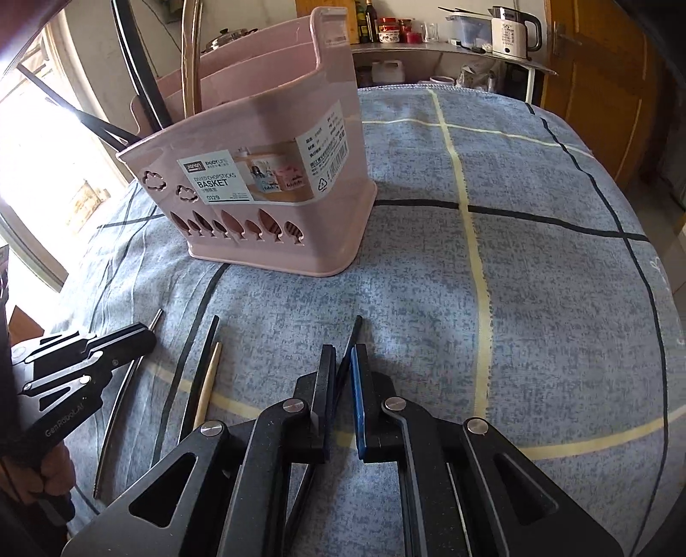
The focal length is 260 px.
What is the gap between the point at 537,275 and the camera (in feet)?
0.420

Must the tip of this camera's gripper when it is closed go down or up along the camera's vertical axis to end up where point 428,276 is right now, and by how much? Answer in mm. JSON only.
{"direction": "up", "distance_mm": 43}

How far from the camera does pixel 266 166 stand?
101 millimetres

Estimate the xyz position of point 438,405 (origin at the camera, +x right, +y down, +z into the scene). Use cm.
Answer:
(4.4, 5.3, 10.5)

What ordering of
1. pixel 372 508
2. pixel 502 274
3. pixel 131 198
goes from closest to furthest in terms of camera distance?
pixel 372 508, pixel 502 274, pixel 131 198

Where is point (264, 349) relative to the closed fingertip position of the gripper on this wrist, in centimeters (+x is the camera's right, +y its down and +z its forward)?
(-4.3, -0.3, 0.9)

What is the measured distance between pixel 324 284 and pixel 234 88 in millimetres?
129

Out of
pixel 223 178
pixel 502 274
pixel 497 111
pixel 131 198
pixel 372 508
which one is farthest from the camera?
pixel 131 198

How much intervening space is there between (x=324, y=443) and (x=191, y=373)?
0.364 ft

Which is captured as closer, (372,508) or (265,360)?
(372,508)

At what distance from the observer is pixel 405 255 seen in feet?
0.504

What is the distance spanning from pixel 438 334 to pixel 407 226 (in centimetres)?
7.7

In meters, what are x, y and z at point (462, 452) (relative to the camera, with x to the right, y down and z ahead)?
(0.036, 0.049, 0.061)

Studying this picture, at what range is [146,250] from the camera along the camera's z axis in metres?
0.214

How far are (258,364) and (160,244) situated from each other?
0.578 ft

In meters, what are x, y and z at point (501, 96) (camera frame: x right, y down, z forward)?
(0.256, -0.306, 0.279)

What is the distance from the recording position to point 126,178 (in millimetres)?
982

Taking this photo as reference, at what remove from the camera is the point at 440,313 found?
5.08 inches

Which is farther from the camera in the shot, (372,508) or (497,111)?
(497,111)

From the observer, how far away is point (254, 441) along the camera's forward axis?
0.061m

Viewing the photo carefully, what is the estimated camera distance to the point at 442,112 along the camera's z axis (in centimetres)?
26.4

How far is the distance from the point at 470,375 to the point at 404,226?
0.101m

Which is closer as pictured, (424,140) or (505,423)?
(505,423)

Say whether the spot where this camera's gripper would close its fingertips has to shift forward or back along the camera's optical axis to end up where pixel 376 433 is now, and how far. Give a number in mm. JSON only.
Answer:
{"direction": "back", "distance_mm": 59}

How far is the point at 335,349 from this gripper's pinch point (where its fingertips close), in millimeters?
7

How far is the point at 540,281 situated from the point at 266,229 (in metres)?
0.167

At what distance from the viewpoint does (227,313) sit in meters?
0.154
